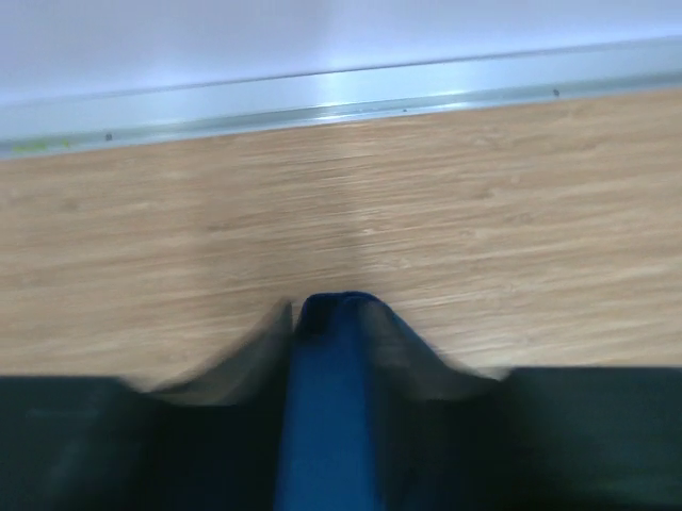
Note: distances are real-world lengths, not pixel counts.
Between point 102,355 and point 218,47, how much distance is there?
0.589ft

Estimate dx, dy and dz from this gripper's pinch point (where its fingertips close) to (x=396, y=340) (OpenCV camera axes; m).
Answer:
(0.017, 0.002, -0.045)

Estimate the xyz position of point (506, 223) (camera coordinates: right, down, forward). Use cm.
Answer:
(9.4, -2.0, 23.9)

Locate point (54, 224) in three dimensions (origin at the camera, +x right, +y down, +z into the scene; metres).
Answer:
(-0.158, -0.019, 0.228)

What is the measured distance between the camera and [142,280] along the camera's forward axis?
0.228 meters

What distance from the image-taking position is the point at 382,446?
0.288 feet

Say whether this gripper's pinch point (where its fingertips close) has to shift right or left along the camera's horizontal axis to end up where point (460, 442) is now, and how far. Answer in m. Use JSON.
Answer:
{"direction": "right", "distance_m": 0.017}

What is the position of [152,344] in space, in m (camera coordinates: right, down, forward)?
(-0.102, 0.047, 0.225)

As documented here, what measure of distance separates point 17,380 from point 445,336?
0.716 ft

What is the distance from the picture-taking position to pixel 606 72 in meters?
0.252

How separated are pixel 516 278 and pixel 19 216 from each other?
278 millimetres

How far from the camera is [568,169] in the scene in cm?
24.3

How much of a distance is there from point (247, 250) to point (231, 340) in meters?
0.049

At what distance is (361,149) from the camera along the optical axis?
23.9 centimetres

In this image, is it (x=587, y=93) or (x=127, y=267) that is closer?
(x=127, y=267)

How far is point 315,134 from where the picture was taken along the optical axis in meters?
0.238

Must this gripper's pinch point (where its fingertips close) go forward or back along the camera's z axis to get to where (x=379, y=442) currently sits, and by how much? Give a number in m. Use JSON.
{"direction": "back", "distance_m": 0.057}

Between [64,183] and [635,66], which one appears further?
[635,66]

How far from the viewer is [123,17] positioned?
8.55 inches

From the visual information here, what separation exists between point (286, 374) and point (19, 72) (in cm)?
23.6

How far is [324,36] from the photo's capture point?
0.234 m

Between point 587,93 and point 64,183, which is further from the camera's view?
point 587,93

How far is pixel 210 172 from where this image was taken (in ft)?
0.768

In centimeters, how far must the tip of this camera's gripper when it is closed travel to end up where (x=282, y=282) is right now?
8.7

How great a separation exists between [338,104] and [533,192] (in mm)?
124
